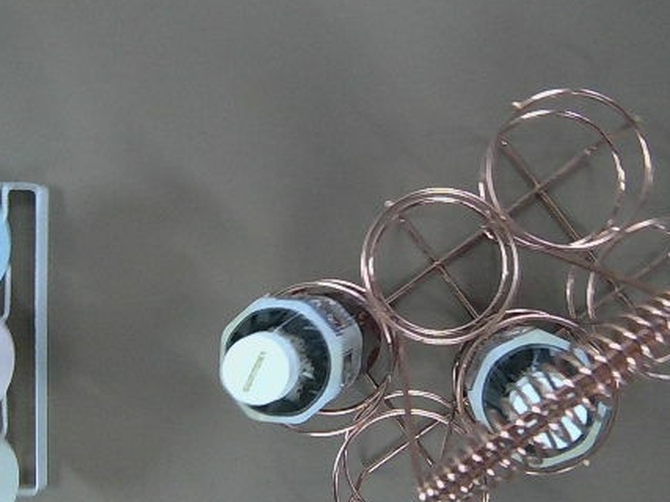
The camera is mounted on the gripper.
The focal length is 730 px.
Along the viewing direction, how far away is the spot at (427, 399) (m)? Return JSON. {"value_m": 0.490}
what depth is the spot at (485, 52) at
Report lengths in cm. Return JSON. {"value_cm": 48.0}
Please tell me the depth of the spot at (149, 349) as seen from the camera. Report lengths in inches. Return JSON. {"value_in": 20.0}
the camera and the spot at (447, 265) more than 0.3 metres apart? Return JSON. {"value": true}
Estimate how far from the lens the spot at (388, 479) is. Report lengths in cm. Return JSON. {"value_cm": 49.4}
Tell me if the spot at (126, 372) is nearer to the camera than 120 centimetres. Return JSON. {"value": true}
